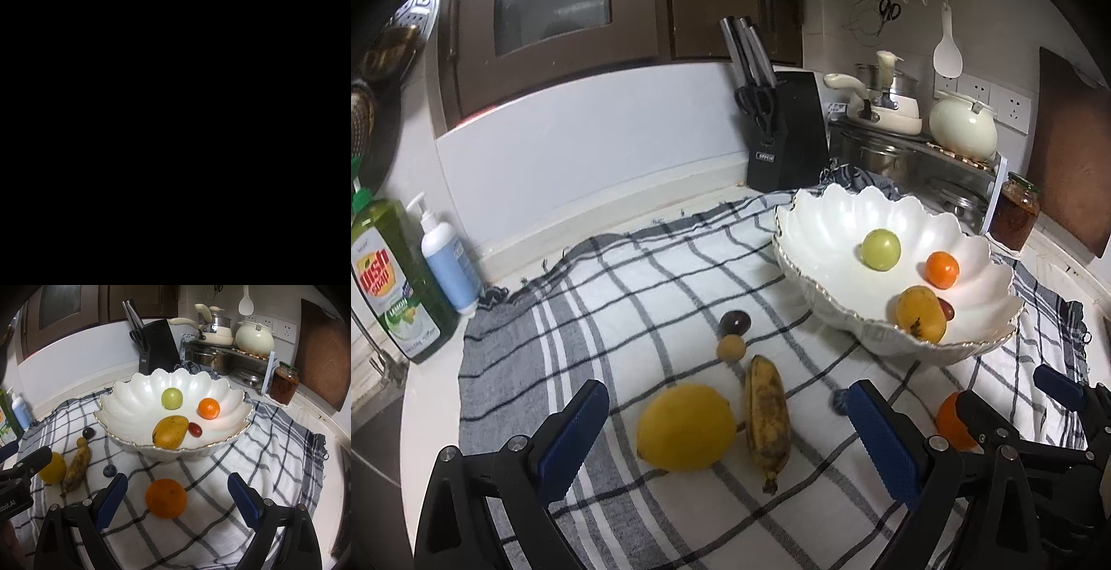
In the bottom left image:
Between the orange at x=166, y=498 and the green fruit at x=172, y=398, the greater distance from the camera belongs to the green fruit.
Between the bowl at x=139, y=409 and the red grape at x=195, y=429, the one closer to the camera is the red grape.
From the viewpoint of this photo, the mango at x=171, y=432 is 19.2 cm away.
The width of the green fruit at x=172, y=398 is 4.8 cm.
